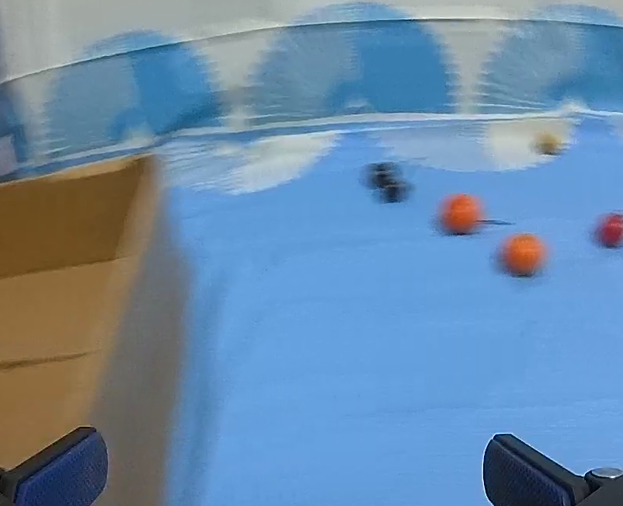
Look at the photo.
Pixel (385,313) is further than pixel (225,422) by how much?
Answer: 0.075 m.
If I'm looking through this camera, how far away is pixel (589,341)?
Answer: 0.419 m.
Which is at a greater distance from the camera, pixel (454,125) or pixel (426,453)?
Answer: Pixel (454,125).
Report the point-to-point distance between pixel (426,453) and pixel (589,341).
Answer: 0.167 m.
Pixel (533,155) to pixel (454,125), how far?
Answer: 0.116 m.
